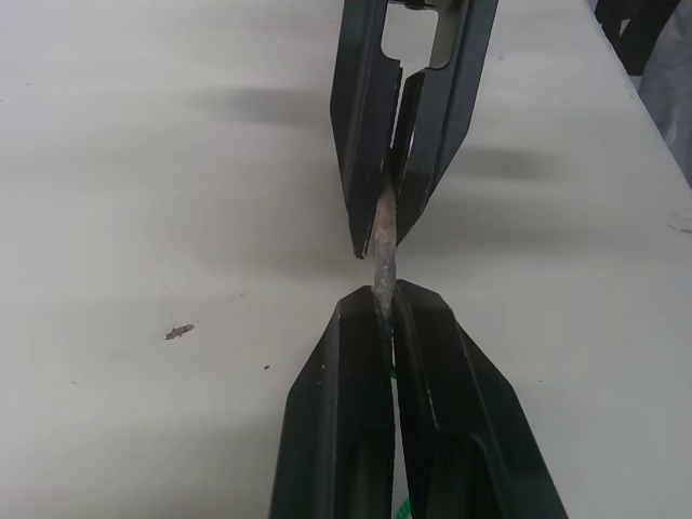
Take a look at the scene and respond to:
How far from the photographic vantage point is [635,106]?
17.3 cm

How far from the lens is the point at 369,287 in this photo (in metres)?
0.09

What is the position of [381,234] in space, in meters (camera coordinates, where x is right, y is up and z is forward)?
(0.007, 0.005, 0.093)

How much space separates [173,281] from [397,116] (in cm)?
7.5

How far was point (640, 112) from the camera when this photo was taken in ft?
0.56

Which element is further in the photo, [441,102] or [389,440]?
[441,102]

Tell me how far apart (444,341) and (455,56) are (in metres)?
0.06

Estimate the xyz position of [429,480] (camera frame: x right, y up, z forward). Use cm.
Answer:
(1.2, -3.2, 6.1)

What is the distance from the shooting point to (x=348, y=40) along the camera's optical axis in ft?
0.31

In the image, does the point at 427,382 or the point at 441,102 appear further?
the point at 441,102

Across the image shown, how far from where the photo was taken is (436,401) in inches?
2.37

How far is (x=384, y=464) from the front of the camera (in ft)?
0.20

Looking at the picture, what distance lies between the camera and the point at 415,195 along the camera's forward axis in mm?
103

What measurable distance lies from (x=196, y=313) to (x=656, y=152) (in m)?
0.17

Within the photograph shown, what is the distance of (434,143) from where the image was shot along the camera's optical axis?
0.10 metres

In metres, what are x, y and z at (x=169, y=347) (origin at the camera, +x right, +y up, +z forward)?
(-0.046, -0.023, 0.109)

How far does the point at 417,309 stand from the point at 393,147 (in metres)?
0.05

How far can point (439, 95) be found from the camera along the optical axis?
9.5 cm

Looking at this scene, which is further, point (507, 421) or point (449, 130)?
point (449, 130)

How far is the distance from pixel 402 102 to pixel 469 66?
0.67 inches
